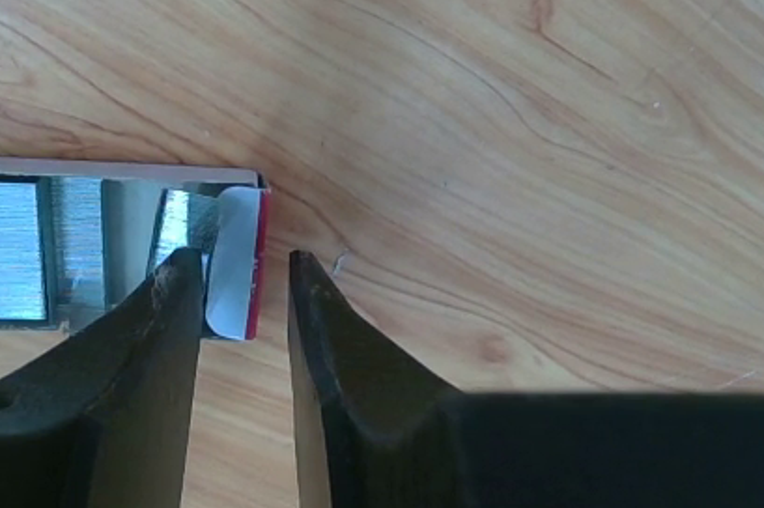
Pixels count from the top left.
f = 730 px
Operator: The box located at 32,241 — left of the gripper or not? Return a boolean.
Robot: true
